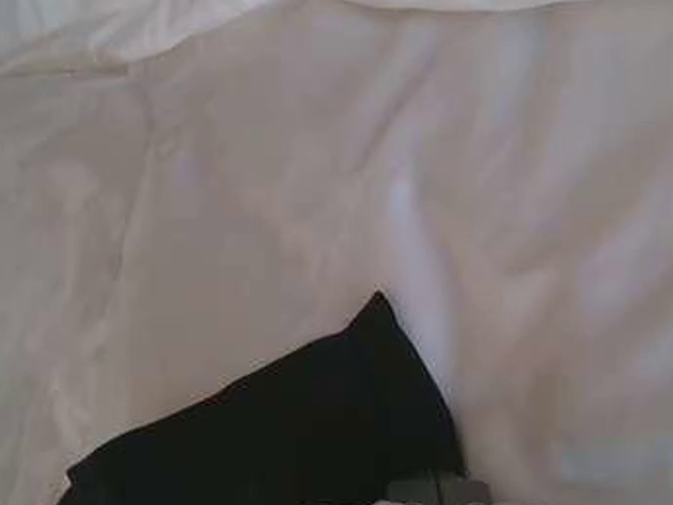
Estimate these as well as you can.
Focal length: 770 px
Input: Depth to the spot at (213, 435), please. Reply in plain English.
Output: The estimated depth of the spot at (213, 435) from the camera is 263 mm.
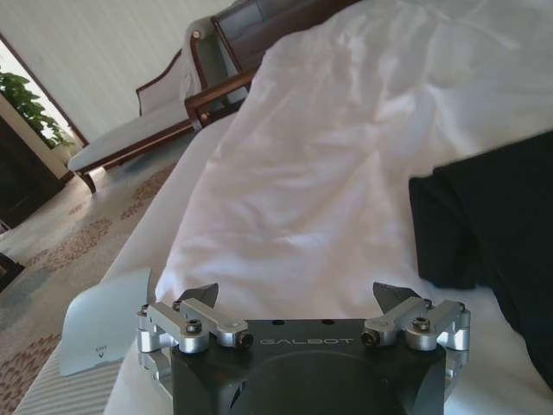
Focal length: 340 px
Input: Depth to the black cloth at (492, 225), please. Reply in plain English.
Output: The estimated depth of the black cloth at (492, 225) from the camera is 210 mm.
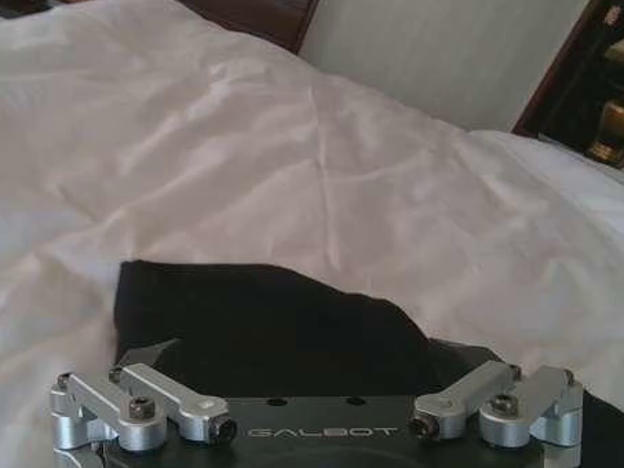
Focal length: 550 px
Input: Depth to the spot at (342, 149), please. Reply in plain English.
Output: The estimated depth of the spot at (342, 149) from the camera is 816 mm.
